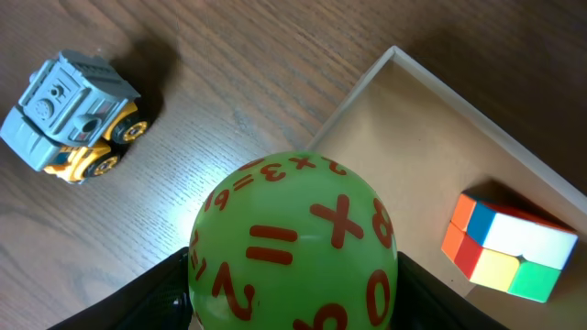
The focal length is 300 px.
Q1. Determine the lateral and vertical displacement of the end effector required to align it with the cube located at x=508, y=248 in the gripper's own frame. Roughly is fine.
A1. It's 14 cm to the right and 5 cm down in the gripper's frame.

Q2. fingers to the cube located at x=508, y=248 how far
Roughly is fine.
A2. My estimate: 17 cm.

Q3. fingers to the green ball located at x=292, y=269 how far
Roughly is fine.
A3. My estimate: 3 cm.

